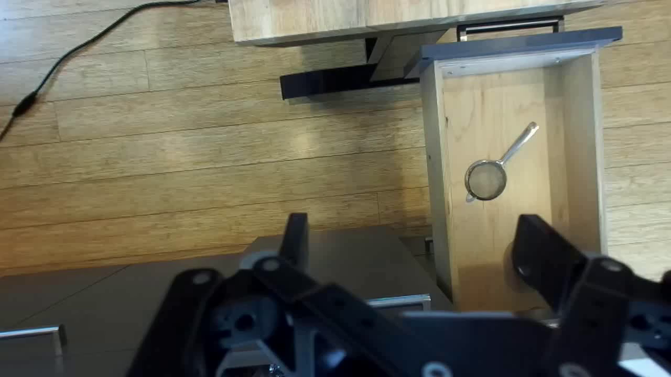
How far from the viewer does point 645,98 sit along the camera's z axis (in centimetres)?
128.3

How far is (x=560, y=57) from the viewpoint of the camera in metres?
0.66

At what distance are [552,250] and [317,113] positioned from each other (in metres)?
1.25

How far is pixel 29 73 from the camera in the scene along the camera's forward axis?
4.374 ft

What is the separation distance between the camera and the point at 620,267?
0.12 m

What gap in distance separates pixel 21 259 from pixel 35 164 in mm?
346

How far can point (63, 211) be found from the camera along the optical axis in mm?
1360

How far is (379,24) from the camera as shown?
577mm

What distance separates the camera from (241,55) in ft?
4.37

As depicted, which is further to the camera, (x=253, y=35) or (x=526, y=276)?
(x=253, y=35)

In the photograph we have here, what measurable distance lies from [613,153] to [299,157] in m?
1.06

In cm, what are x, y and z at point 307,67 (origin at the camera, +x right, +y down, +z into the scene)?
(-10.5, -42.6, 133.7)

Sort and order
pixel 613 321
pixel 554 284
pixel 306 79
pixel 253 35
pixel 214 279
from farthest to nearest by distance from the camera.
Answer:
pixel 306 79 > pixel 253 35 > pixel 554 284 > pixel 214 279 > pixel 613 321

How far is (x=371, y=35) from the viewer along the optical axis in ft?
2.11

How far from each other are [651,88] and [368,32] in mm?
1206

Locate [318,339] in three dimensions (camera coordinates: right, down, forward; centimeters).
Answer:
(-0.5, 3.5, 9.0)

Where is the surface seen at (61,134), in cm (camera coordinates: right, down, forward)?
(-96.6, -19.4, 134.5)

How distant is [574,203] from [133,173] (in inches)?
52.13

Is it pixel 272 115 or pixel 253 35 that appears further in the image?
pixel 272 115

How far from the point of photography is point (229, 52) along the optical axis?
1331 mm

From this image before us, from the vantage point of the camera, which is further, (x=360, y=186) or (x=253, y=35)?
(x=360, y=186)

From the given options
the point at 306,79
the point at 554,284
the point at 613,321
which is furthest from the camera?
the point at 306,79

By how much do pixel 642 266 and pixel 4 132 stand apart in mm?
2246
